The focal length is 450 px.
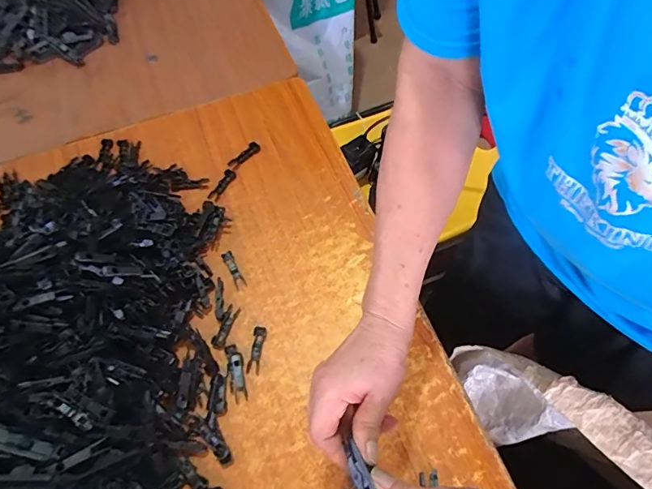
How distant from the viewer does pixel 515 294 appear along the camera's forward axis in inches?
24.54

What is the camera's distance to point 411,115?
378 millimetres

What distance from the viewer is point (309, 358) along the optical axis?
1.766ft

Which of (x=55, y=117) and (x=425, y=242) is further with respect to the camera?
(x=55, y=117)

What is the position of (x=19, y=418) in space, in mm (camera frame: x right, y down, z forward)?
(-295, 168, 441)

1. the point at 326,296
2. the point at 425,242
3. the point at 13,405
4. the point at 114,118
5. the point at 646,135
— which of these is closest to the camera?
the point at 646,135

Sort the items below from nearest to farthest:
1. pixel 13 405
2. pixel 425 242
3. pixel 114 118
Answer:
1. pixel 425 242
2. pixel 13 405
3. pixel 114 118

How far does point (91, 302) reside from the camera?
1.666 ft

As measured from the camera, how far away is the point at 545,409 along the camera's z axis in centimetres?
53.0

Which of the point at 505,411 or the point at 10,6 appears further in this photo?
the point at 10,6

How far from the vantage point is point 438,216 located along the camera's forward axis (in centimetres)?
38.6

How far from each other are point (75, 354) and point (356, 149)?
0.56 meters

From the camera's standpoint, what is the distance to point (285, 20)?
1.11 m

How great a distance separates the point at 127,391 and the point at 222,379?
9.9 cm

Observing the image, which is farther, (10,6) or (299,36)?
(299,36)

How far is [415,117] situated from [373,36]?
147.2 cm

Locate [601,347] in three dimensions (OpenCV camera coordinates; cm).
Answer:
(34.6, 13.0, 56.1)

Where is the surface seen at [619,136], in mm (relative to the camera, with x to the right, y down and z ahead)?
(148, -54, 224)

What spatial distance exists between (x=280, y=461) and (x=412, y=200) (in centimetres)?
31.6

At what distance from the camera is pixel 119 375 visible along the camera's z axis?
0.49 metres

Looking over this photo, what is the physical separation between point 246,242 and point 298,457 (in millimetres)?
276

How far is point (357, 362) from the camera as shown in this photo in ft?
1.19

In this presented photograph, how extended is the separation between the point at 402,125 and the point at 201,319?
34.5 cm
